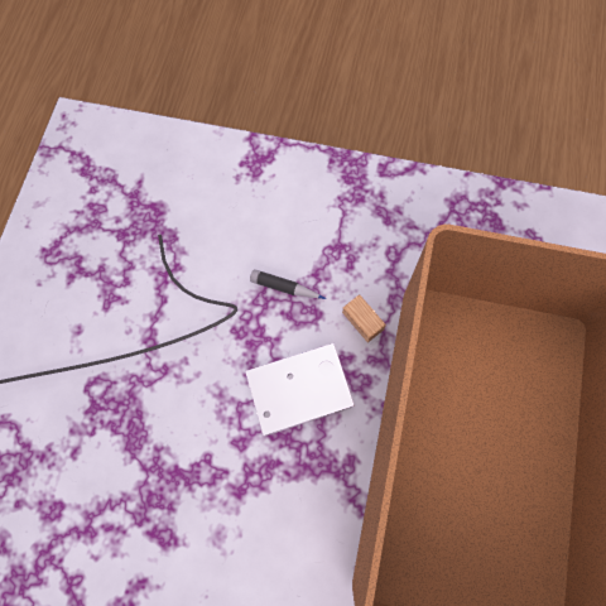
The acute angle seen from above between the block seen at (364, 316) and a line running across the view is 52 deg.
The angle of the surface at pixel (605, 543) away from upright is 0 deg.
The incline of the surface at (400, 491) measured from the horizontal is 0 deg.
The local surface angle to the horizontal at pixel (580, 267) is 90 deg.
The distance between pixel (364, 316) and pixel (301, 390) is 11.1 centimeters.
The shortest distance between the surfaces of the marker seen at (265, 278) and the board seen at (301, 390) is 5.5 centimeters.
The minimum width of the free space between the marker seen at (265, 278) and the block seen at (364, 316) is 2.4 centimeters.
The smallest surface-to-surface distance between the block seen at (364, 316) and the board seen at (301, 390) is 3.3 centimeters.
